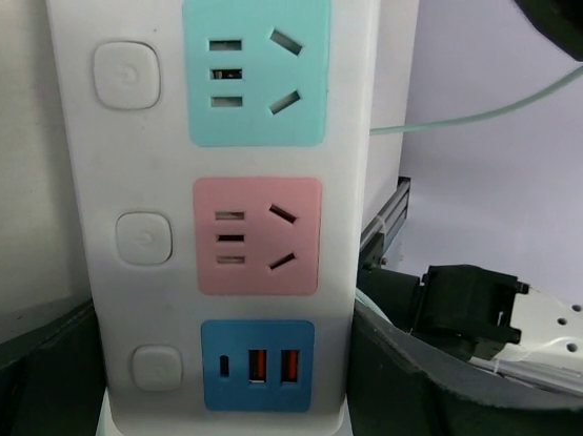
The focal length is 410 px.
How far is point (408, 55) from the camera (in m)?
0.491
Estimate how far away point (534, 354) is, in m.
0.345
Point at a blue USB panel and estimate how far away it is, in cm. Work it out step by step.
Location: (257, 365)
Opposite edges: (203, 366), (312, 366)
Span in pixels = 312 - 203 = 109 px
Physical span ≈ 3.3 cm
Distance from the camera = focal length × physical span / span in pixels = 410 × 3.3 / 109 = 12.4 cm
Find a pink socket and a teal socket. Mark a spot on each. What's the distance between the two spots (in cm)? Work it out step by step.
Pink socket: pixel (257, 236), depth ≈ 11.2 cm
Teal socket: pixel (257, 68), depth ≈ 9.9 cm
Gap in the image plane ≈ 4.0 cm
Depth gap = 11.2 - 9.9 = 1.3 cm
Straight-line distance = √(gap in the image plane² + depth gap²) = √(4.0² + 1.3²) = 4.2 cm
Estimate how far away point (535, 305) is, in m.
0.355
